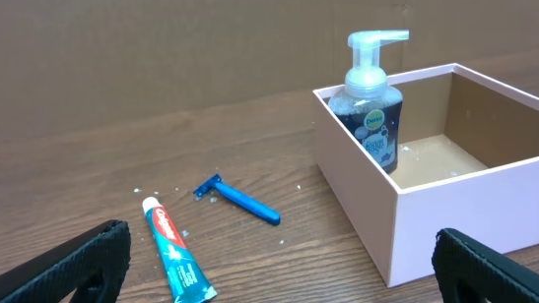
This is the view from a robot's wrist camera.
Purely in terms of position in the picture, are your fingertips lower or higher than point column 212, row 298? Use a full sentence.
The fingertips are higher in the picture.
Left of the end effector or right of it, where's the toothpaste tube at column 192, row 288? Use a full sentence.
The lateral correction needed for the toothpaste tube at column 192, row 288 is to the left.
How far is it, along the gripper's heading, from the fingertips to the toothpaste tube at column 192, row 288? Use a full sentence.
To be level with the toothpaste tube at column 192, row 288, the gripper must still advance 10.8 cm.
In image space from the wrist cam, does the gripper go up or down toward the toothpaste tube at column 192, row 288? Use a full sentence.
Seen from the hand camera, aiming at the toothpaste tube at column 192, row 288 calls for a shift down.
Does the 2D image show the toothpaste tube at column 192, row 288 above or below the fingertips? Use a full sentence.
The toothpaste tube at column 192, row 288 appears below the fingertips in the 2D image.
